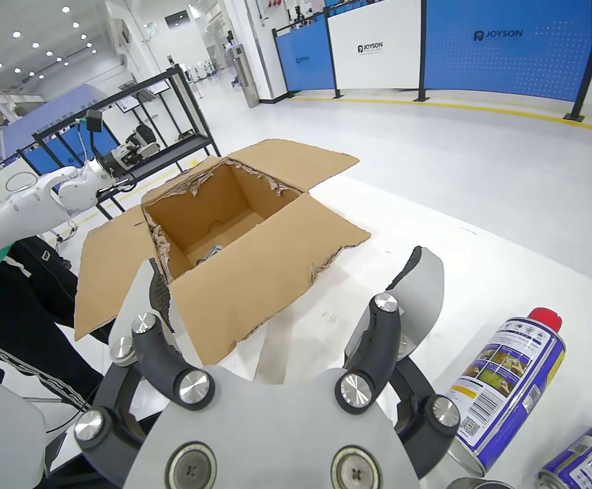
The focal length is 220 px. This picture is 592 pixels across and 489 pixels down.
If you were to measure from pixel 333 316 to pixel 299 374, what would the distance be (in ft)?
0.33

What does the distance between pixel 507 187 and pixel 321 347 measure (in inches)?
66.77

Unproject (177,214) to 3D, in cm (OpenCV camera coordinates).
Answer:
(-23.9, -6.9, 53.8)

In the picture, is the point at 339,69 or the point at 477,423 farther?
the point at 339,69

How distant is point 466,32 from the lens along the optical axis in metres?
1.74

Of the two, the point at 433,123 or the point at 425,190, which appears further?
the point at 433,123

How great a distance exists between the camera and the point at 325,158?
0.39m

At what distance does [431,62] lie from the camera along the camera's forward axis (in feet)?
7.03

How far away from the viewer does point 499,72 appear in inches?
67.85

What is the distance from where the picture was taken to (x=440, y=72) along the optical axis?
2124 millimetres

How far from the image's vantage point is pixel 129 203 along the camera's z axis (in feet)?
8.81

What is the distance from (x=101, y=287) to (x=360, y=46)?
3.76m

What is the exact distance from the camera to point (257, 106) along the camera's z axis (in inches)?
169.93

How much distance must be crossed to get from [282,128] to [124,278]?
3.21m

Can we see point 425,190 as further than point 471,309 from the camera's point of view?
Yes

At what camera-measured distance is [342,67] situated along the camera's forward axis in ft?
10.07

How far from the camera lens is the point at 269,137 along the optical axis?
2.95 m

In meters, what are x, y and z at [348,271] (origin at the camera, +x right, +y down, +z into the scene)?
(0.131, 0.052, 0.411)

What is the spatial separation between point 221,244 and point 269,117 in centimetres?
366.8

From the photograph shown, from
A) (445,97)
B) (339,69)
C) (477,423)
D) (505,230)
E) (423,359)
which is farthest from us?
(339,69)

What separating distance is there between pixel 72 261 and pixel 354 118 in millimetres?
3403

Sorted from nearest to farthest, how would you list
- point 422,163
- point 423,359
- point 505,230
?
point 423,359
point 505,230
point 422,163

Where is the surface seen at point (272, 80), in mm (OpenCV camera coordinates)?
(-87, -2983, 3957)
